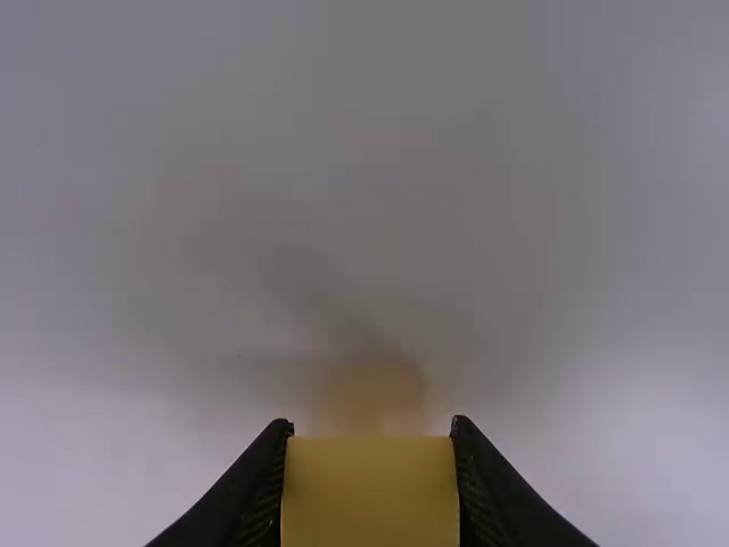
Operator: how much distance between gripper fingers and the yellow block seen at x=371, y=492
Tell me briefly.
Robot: Around 0.6 inches to the yellow block seen at x=371, y=492.
